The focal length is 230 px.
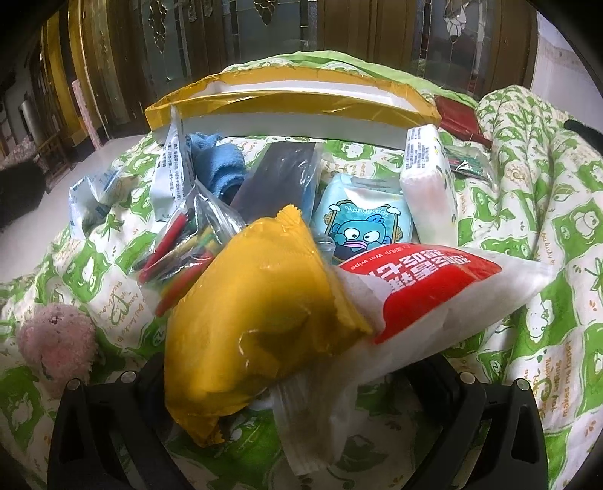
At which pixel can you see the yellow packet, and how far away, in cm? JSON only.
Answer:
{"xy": [260, 313], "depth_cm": 5.5}

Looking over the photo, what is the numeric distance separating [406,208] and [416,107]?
0.192 metres

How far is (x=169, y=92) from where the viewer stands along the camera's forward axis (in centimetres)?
111.6

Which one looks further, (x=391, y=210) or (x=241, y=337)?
(x=391, y=210)

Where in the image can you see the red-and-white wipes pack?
(422,302)

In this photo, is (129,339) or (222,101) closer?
(129,339)

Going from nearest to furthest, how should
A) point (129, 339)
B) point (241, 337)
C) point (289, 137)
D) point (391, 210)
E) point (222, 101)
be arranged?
1. point (241, 337)
2. point (129, 339)
3. point (391, 210)
4. point (222, 101)
5. point (289, 137)

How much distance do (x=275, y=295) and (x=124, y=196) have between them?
0.570 ft

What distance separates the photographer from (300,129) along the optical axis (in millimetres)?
186

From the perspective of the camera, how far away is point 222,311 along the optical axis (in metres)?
0.058

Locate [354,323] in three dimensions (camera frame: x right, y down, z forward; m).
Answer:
(0.015, 0.016, 0.057)

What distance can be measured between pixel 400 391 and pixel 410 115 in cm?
20.7

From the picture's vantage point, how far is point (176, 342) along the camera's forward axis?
69 mm

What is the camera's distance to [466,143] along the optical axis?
20.9 centimetres

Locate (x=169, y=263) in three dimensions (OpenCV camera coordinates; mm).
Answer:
(-60, 2, 96)

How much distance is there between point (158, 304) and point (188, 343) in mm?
43

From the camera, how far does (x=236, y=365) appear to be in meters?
0.053

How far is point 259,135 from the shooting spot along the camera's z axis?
19.3 cm

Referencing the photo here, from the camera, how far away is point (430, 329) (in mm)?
62
